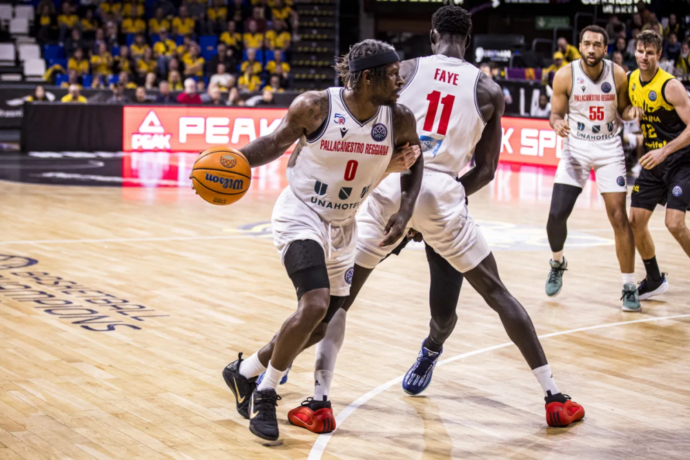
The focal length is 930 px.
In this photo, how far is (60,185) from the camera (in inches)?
537

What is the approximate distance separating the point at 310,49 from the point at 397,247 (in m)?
19.5

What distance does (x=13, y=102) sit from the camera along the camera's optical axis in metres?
19.8

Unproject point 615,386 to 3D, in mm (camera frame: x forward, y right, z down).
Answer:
(5312, 1540, 893)

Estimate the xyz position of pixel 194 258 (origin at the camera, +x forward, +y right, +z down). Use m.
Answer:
(8.78, -1.41, 0.27)

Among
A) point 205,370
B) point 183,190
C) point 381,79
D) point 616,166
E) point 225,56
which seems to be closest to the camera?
point 381,79

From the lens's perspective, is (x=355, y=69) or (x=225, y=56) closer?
(x=355, y=69)

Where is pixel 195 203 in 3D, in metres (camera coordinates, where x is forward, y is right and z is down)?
(12.27, -1.97, -0.35)

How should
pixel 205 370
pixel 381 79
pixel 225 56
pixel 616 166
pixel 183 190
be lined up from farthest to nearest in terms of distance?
1. pixel 225 56
2. pixel 183 190
3. pixel 616 166
4. pixel 205 370
5. pixel 381 79

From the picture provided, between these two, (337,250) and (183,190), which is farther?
(183,190)

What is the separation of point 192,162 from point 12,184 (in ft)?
12.4

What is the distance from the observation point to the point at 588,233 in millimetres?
10695

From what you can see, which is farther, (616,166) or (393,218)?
(616,166)

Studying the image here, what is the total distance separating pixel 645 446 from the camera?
14.2 feet

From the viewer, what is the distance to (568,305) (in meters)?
7.37

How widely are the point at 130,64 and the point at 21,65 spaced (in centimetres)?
264

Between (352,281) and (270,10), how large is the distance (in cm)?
2048

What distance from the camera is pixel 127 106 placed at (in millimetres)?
17891

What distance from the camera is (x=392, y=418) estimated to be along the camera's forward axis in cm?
473

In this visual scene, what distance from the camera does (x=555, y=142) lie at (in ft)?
54.4

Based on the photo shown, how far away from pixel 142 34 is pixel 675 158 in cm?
1801

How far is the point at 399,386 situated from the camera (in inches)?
207

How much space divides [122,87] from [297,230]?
15.3 m
